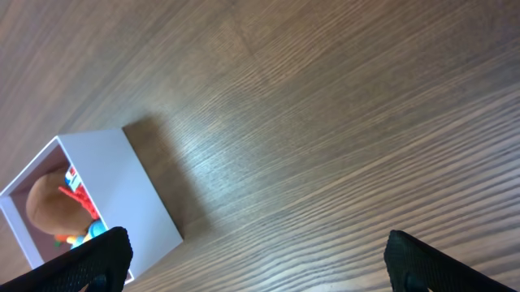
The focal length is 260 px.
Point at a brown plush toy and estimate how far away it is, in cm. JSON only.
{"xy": [58, 216], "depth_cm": 35.4}
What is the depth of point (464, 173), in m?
0.239
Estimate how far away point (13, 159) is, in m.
0.509
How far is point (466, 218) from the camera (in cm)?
24.3
